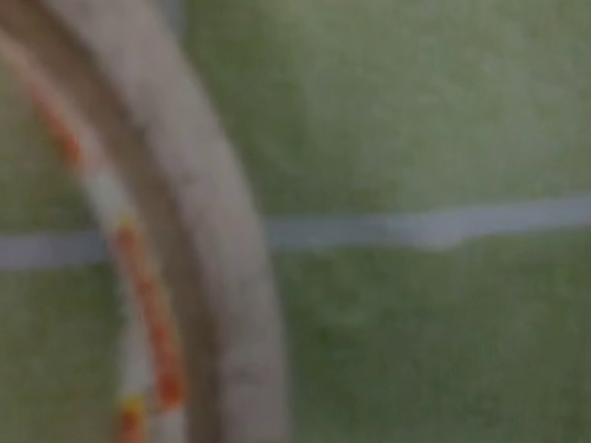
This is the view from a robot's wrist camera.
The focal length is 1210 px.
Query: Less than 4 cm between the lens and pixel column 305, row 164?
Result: No
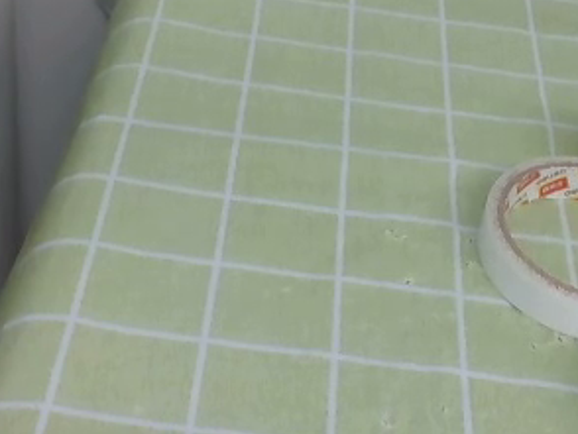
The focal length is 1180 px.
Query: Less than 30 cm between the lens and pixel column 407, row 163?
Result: No
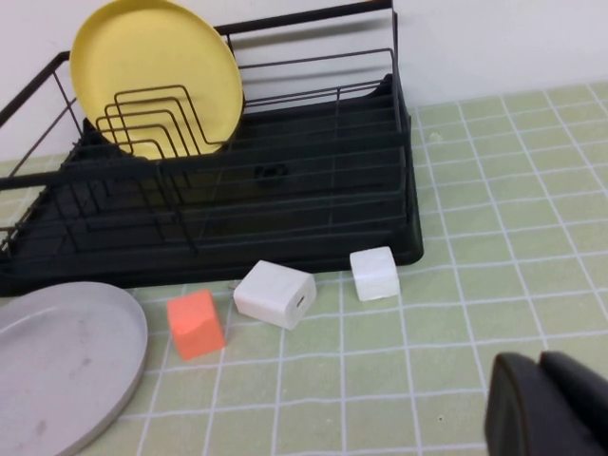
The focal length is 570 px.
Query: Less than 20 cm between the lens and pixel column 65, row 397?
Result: No
